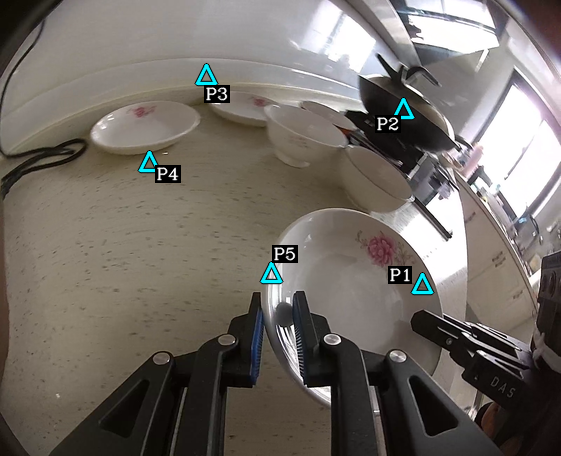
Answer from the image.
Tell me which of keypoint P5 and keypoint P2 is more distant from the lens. keypoint P2
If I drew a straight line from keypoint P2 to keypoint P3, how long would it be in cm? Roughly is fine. roughly 37 cm
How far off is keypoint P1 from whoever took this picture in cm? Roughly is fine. roughly 16 cm
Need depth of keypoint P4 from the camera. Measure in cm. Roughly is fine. roughly 20 cm
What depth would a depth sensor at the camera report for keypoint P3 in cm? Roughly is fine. roughly 29 cm
